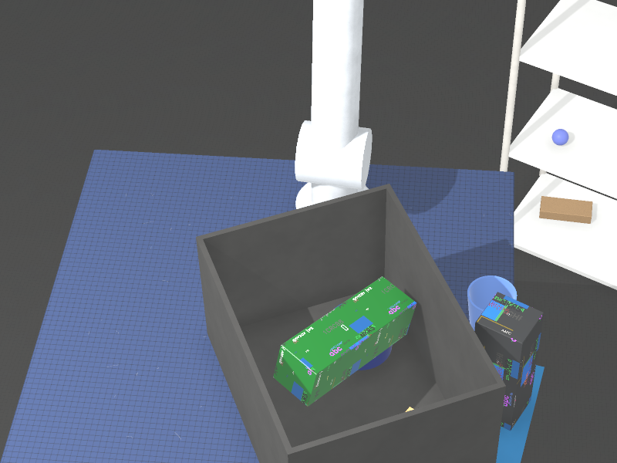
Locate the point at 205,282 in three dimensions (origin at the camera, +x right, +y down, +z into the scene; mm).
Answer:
(-150, 74, 2041)

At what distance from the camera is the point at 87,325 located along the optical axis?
2192 mm

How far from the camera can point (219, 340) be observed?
6.778 feet

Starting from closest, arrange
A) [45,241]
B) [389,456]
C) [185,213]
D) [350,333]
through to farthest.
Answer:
[389,456] → [350,333] → [185,213] → [45,241]

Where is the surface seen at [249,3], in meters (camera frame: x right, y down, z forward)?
(-0.180, -0.695, 4.274)

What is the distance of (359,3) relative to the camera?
6.760 ft

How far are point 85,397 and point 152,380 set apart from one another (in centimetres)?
10.2

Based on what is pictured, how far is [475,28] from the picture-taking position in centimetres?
416.4

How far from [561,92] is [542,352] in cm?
66.0

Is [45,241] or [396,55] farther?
[396,55]

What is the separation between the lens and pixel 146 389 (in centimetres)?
210.4

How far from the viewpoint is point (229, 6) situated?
167.97 inches

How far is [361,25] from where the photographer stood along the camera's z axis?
6.856 ft

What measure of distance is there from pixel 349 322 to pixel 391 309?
0.072 meters

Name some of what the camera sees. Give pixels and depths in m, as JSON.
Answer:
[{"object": "box", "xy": [511, 349], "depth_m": 1.910}]

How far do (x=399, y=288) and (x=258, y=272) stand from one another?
0.221 m

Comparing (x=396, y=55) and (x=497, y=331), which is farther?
(x=396, y=55)

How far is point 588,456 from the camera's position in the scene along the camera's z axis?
122.83 inches
